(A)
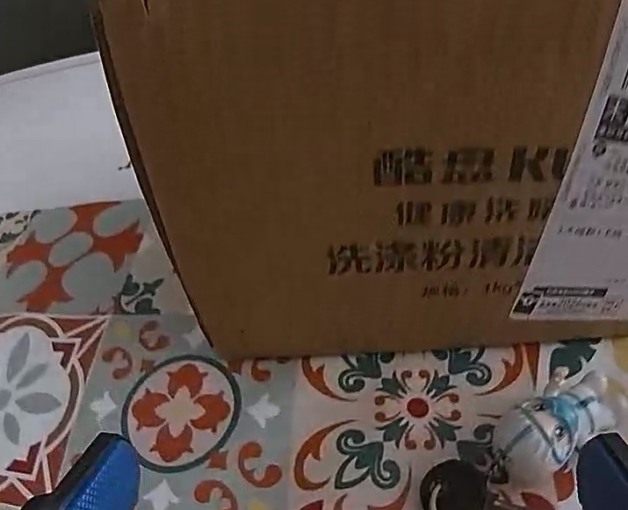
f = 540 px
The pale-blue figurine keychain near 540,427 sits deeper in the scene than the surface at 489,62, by 1.1 inches.
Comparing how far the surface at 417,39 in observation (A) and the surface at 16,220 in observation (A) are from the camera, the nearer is the surface at 417,39 in observation (A).
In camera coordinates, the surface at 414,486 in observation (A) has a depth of 6.7 inches.
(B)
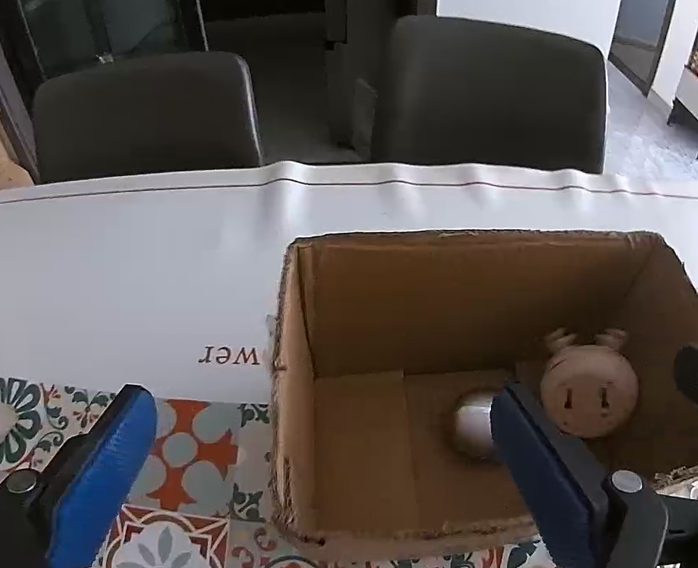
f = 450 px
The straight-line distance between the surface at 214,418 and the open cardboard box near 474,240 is 9.2 inches.
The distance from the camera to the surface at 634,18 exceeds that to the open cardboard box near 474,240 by 90.8 inches.
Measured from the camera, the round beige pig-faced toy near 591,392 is 10.3 inches away.
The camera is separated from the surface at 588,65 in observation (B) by 22.7 inches.
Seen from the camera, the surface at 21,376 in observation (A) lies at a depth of 8.8 inches.
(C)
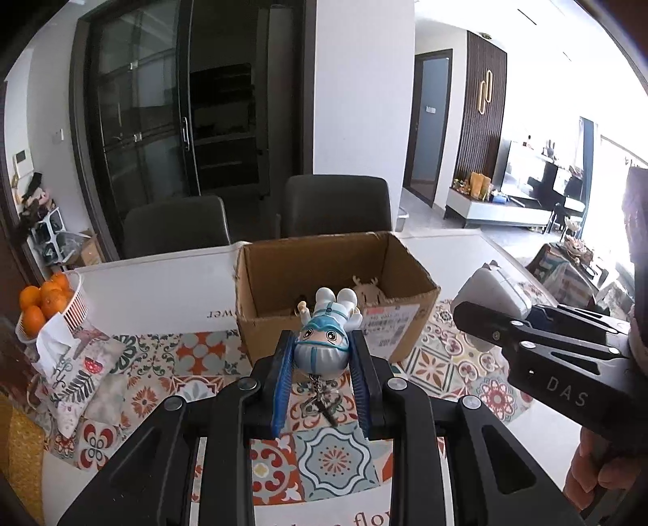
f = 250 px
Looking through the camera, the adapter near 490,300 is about 4.8 inches away.
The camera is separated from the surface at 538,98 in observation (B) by 24.0 inches.
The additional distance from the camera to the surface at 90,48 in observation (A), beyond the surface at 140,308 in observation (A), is 13.6 inches.
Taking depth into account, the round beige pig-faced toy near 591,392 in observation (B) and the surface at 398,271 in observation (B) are 6.2 inches apart.
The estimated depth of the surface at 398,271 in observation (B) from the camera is 9.6 inches.
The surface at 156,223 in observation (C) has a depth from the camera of 24.5 inches.
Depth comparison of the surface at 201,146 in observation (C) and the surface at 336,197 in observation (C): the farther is the surface at 201,146 in observation (C).
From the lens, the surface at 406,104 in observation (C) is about 46.5 inches away.
